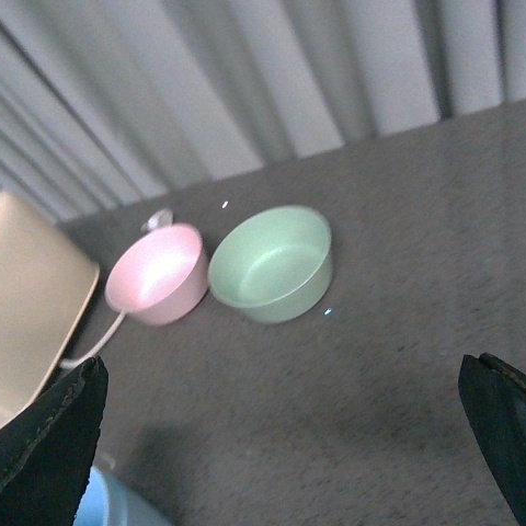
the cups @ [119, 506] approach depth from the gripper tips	3 inches.
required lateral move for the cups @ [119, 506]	Left.
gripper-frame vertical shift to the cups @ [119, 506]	7 inches down.
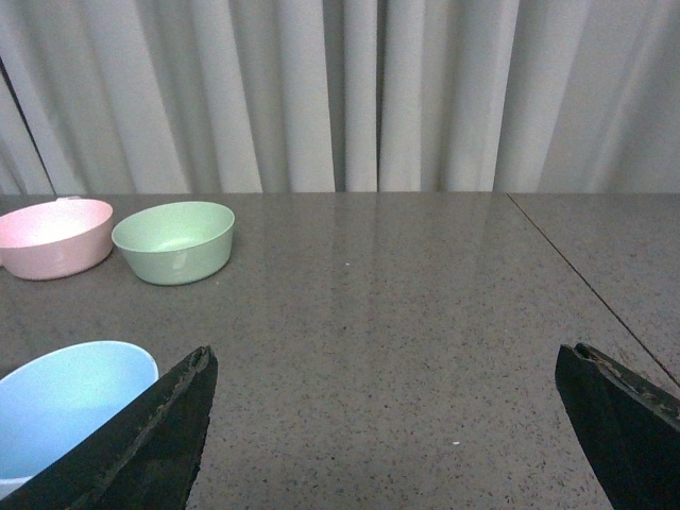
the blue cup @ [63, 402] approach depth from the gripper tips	3 inches.
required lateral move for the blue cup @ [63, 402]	Left.
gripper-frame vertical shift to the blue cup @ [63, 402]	4 inches down.
